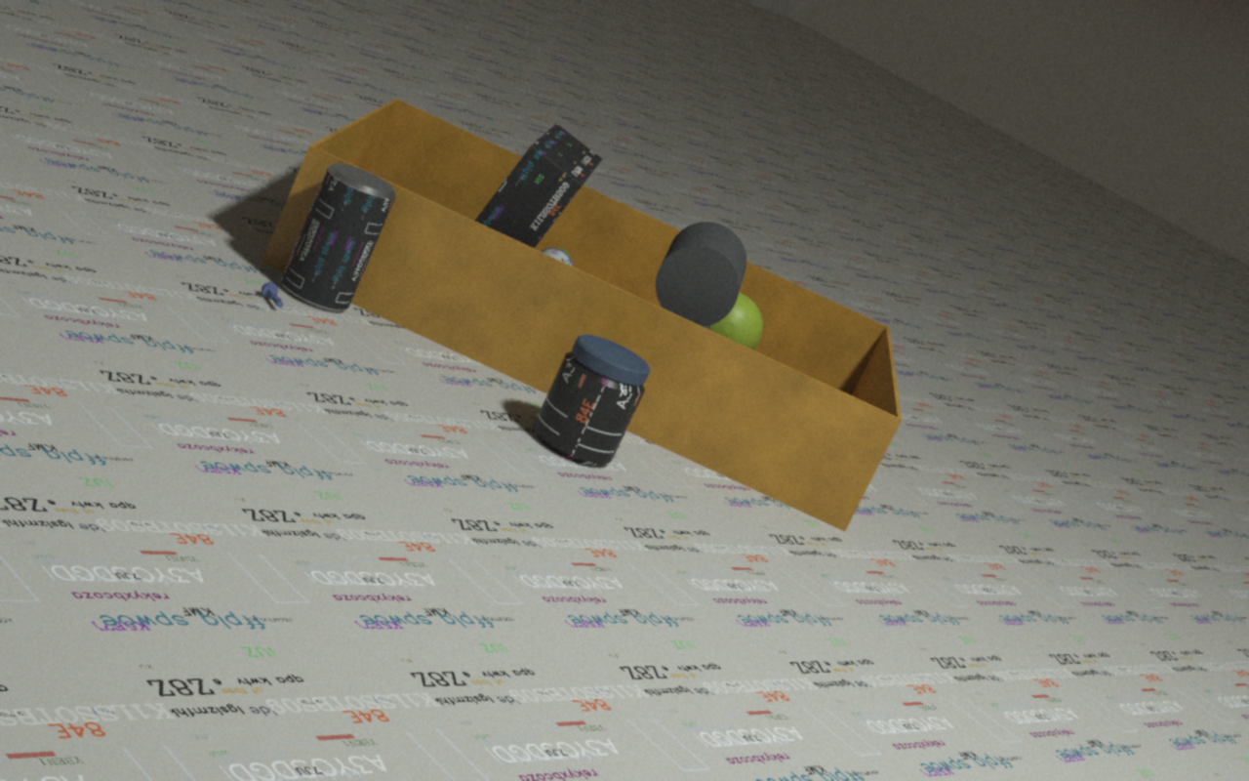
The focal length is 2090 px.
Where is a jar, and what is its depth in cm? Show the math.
Pixel: (591, 400)
Endpoints: (565, 457), (618, 344)
Span in pixels = √((618 − 565)² + (457 − 344)²) = 125 px
Actual span ≈ 10.8 cm
Depth = focal length × actual span ÷ span in pixels = 2090 × 10.8 ÷ 125 = 180.6 cm
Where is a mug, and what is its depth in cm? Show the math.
Pixel: (702, 273)
Endpoints: (666, 254), (739, 288)
Span in pixels = √((739 − 666)² + (288 − 254)²) = 81 px
Actual span ≈ 7.5 cm
Depth = focal length × actual span ÷ span in pixels = 2090 × 7.5 ÷ 81 = 193.5 cm
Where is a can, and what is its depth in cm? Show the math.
Pixel: (338, 237)
Endpoints: (309, 304), (366, 171)
Span in pixels = √((366 − 309)² + (304 − 171)²) = 145 px
Actual span ≈ 13.0 cm
Depth = focal length × actual span ÷ span in pixels = 2090 × 13.0 ÷ 145 = 187.4 cm
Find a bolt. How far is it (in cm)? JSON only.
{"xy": [271, 293], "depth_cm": 184.0}
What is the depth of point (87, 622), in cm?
116.8
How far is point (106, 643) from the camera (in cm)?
115.5
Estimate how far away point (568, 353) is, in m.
1.81
